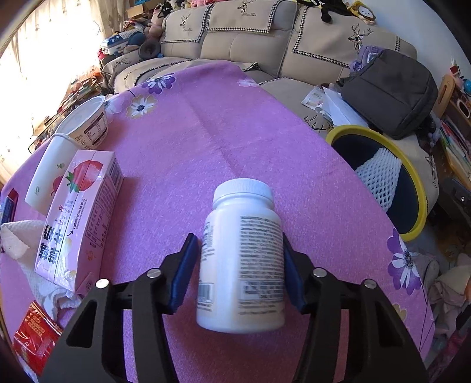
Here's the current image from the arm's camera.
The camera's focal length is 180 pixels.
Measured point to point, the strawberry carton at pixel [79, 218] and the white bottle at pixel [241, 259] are 12 cm apart.
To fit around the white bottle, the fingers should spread 4 cm.
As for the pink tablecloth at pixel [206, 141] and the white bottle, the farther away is the pink tablecloth.
